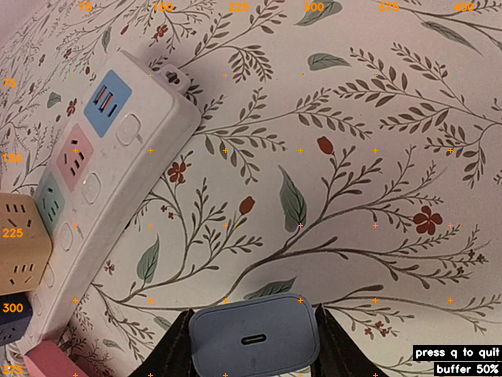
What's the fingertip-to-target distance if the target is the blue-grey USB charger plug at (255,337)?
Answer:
The blue-grey USB charger plug at (255,337) is located 1.8 cm from the end effector's fingertips.
